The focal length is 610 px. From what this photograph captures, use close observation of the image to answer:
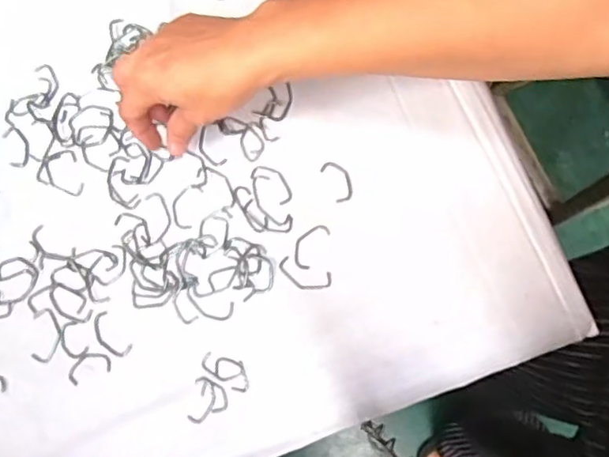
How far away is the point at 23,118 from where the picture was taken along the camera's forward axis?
461mm

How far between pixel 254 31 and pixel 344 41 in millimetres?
57

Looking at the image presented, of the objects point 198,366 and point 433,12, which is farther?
point 198,366

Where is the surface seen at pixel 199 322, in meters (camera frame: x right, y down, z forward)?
(-0.076, 0.068, 0.435)

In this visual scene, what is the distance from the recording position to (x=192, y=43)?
0.372 metres

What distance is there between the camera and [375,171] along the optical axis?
46.0 centimetres

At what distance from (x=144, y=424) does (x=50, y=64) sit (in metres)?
0.285

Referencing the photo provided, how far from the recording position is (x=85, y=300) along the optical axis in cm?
43.6

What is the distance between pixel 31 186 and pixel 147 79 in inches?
5.67

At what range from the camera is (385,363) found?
42.9 centimetres

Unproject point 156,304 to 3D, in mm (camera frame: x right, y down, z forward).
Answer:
(-108, 56, 437)

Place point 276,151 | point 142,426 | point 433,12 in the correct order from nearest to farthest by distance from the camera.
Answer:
point 433,12, point 142,426, point 276,151

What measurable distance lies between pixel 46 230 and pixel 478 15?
33.0 centimetres

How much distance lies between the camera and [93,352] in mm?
429

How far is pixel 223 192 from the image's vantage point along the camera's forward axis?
452 millimetres

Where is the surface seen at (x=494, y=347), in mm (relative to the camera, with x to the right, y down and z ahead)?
(134, 84, 435)

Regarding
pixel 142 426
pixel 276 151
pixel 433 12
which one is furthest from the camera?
pixel 276 151

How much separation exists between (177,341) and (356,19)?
0.822 ft

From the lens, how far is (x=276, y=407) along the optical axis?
424mm

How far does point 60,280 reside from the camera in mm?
437

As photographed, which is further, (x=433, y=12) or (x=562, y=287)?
(x=562, y=287)

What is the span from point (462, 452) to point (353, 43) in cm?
97.3
